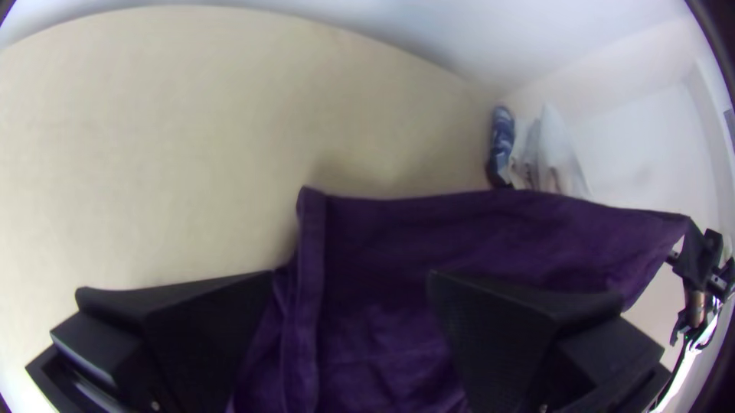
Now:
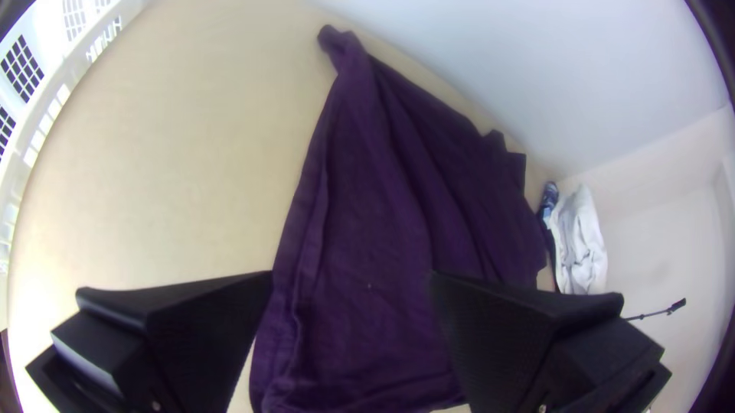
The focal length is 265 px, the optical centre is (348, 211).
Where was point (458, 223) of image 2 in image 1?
[295, 315]
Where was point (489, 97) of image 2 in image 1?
[382, 11]
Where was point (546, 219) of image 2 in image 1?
[502, 172]
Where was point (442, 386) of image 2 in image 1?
out of view
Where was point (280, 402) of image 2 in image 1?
out of view
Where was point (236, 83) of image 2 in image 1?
out of view
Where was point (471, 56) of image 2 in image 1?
out of view
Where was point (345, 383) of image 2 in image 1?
out of view
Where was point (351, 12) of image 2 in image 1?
out of view
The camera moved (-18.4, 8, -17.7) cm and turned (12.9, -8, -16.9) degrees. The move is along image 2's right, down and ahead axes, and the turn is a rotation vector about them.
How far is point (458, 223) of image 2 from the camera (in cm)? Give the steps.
In image 1: (295, 315)
Lens distortion: too large to triangulate
Depth by eye ~ 33.0 cm
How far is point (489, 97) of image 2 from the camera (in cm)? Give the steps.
In image 1: (382, 11)
Lens distortion: too large to triangulate
Depth by eye ~ 64.2 cm
